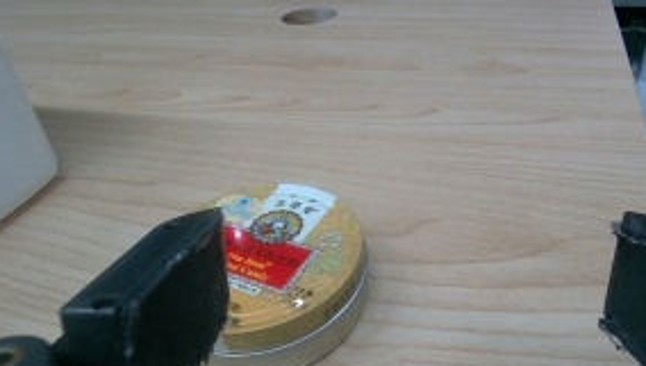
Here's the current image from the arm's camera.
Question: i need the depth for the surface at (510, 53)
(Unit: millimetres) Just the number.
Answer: 334

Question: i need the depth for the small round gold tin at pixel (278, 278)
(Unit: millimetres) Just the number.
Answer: 150

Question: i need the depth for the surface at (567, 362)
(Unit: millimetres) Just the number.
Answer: 138

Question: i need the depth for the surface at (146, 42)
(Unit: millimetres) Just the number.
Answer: 434

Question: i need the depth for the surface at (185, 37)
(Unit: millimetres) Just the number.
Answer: 435

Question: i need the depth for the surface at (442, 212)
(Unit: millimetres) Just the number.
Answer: 203

